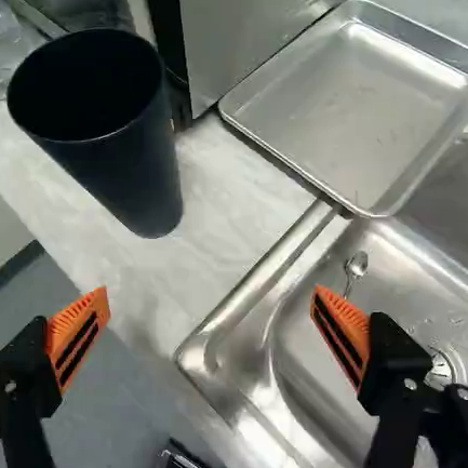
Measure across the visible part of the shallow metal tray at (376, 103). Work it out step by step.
Physical size ≈ 24.1 cm
Opposite edges: (292, 43), (444, 152)
Size in the image = sqrt((444 - 292)^2 + (152 - 43)^2) = 187 px
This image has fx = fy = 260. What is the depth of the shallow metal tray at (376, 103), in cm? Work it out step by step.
Depth = focal length * physical size / size in the image = 260 * 24.1 / 187 = 33.5 cm
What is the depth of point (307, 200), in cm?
29.8
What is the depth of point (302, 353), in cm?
30.2
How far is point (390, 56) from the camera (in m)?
0.375
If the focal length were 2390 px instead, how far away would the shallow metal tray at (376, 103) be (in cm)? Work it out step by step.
Depth = focal length * physical size / size in the image = 2390 * 24.1 / 187 = 308.0 cm
